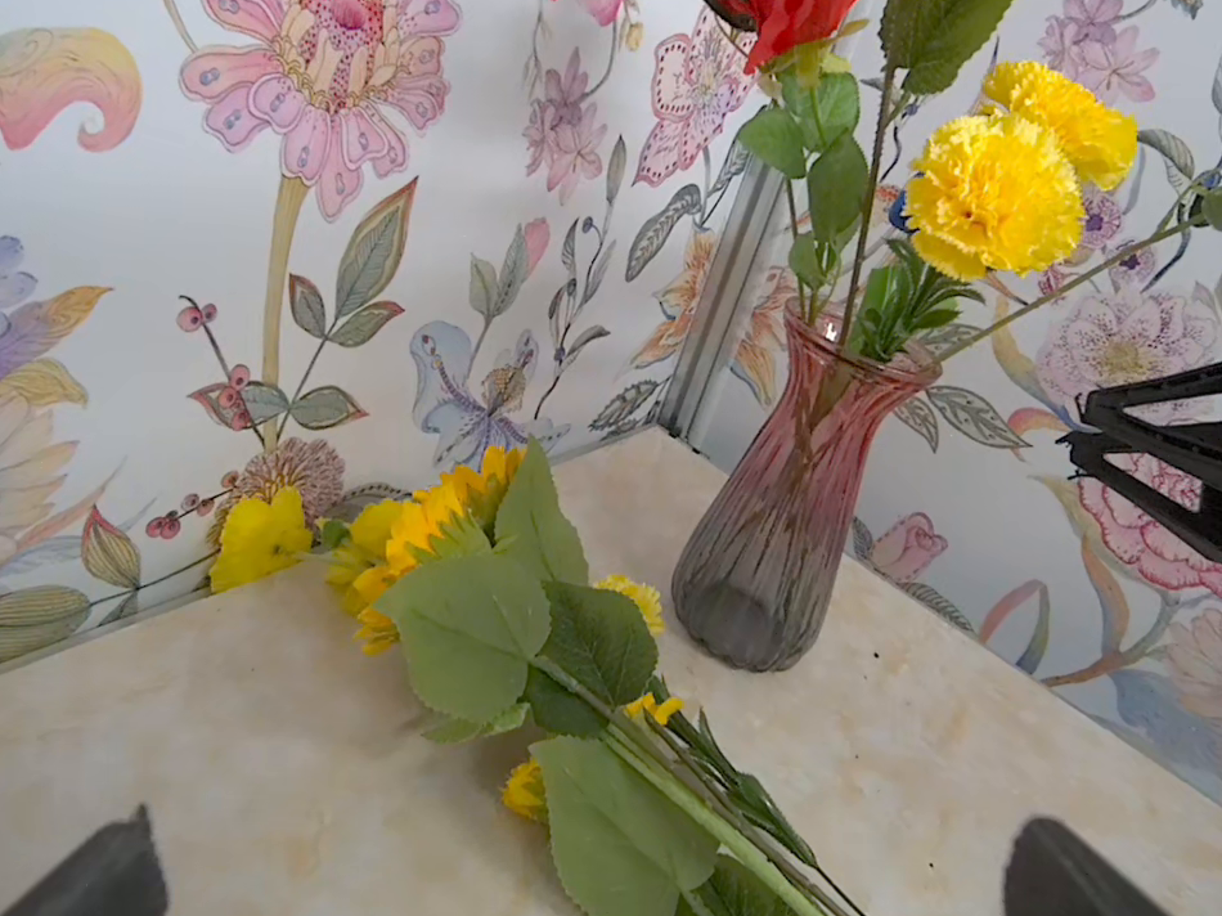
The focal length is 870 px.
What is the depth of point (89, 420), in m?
0.406
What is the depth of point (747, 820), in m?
0.453
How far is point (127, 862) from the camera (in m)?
0.089
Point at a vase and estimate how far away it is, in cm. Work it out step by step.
Location: (755, 577)
Edges: (723, 662), (857, 357)
Apparent size = sqrt((857 - 723)^2 + (662 - 357)^2) = 333 px
Actual size: about 20.9 cm
Distance = focal length * actual size / apparent size = 870 * 20.9 / 333 = 54.6 cm
